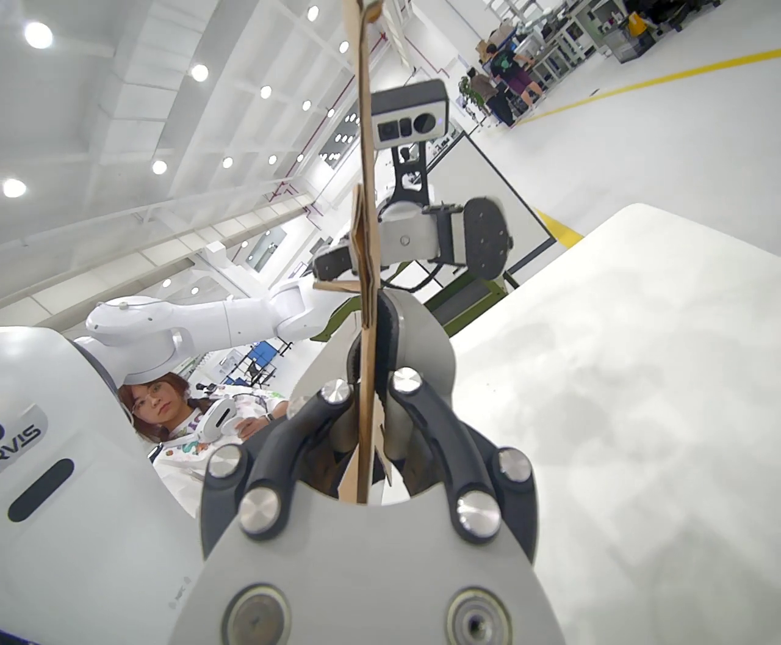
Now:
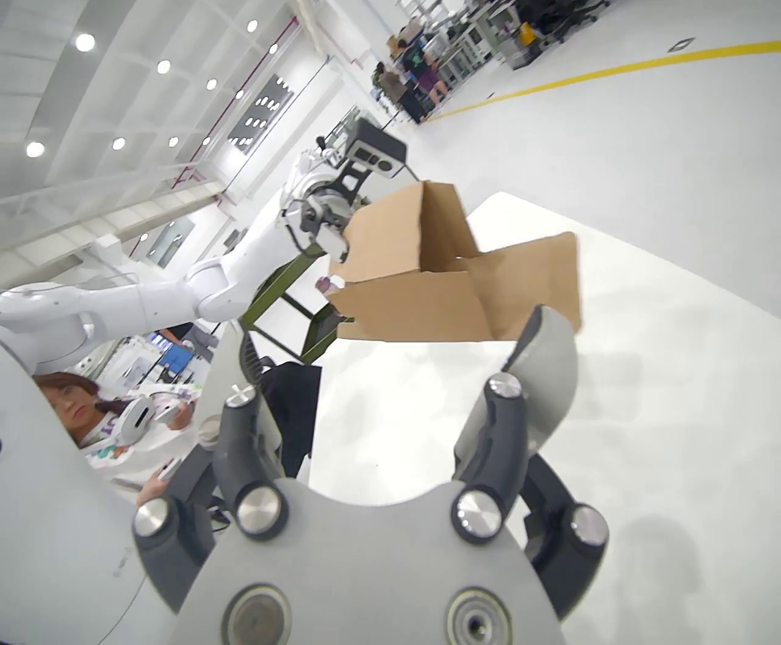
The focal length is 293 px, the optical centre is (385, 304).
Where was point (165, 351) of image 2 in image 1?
[255, 346]
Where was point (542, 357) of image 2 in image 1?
moved
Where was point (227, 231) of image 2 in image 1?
[313, 239]
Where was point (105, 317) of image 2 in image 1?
[193, 333]
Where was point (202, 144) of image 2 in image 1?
[296, 161]
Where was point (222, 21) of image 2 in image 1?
[317, 45]
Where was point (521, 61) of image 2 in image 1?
[630, 54]
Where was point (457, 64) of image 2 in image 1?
[553, 62]
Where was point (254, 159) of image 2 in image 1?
[340, 172]
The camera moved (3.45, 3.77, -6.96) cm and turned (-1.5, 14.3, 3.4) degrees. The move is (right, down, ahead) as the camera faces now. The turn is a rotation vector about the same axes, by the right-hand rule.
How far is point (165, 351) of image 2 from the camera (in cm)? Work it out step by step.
Match in image 1: (255, 346)
Lens distortion: small
With the camera's turn undone = (255, 346) rotated by (1.5, -14.3, -3.4) degrees = (158, 356)
Shift in x = 158 - 165 = -7 px, too small to triangulate
Depth ≈ 492.2 cm
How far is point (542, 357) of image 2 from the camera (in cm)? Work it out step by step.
Match in image 1: it moved, so can't triangulate
Depth ≈ 8.8 cm
